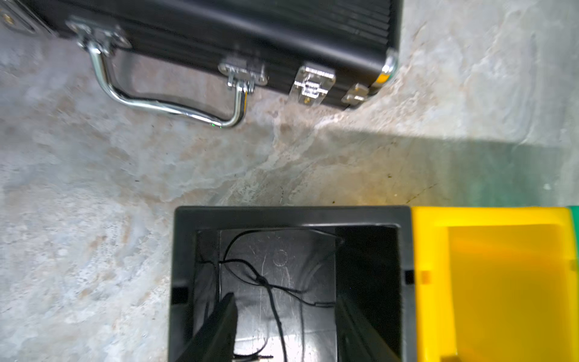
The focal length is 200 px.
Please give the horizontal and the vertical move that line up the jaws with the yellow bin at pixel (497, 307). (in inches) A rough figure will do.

right by 7 inches, down by 3 inches

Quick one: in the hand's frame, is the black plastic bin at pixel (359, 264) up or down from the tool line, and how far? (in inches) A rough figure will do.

down by 1 inch

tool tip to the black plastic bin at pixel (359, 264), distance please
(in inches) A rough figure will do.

approx. 3 inches

